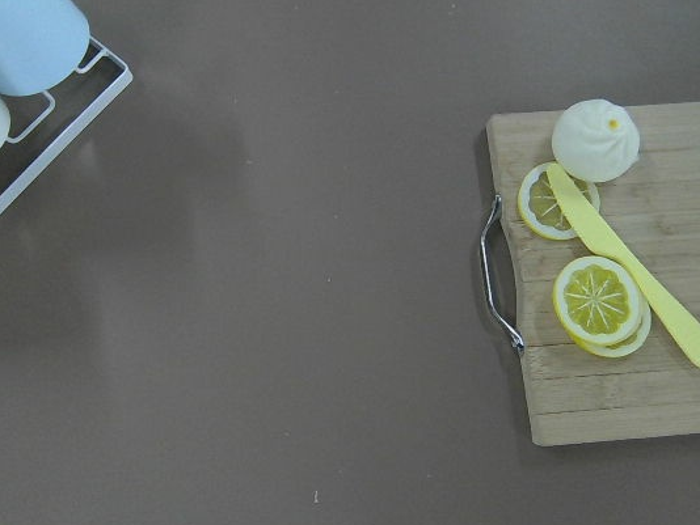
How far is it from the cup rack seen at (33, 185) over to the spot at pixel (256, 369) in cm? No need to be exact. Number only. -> 22
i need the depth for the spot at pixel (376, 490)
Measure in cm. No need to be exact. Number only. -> 40
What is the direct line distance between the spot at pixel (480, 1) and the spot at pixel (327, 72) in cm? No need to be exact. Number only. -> 14
